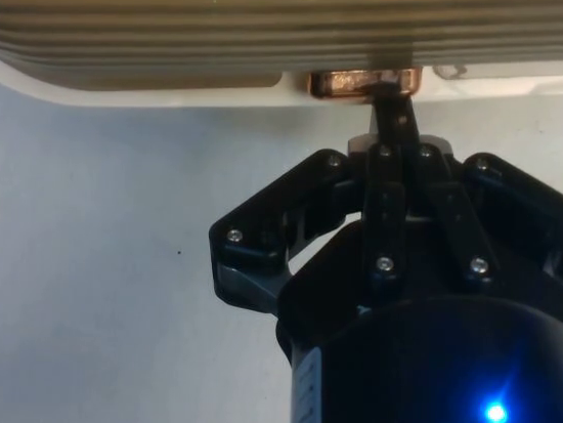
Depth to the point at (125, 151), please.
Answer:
around 15.9 inches
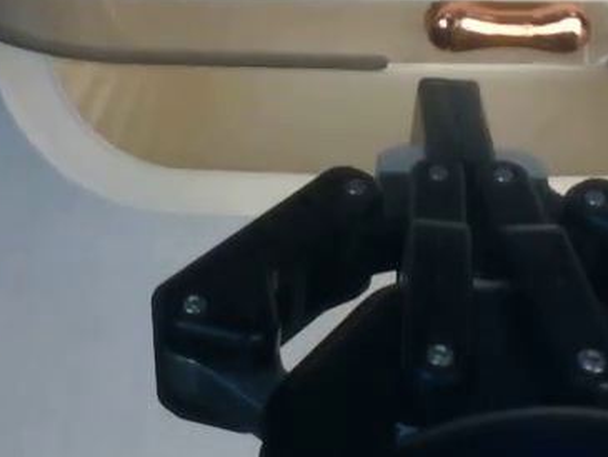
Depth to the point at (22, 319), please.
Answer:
around 24.4 inches
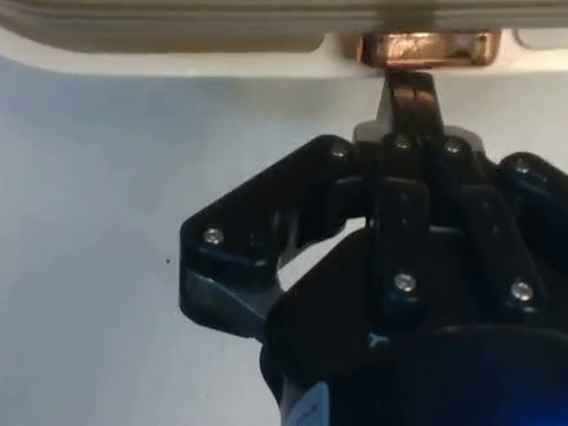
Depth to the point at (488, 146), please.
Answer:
around 16.1 inches
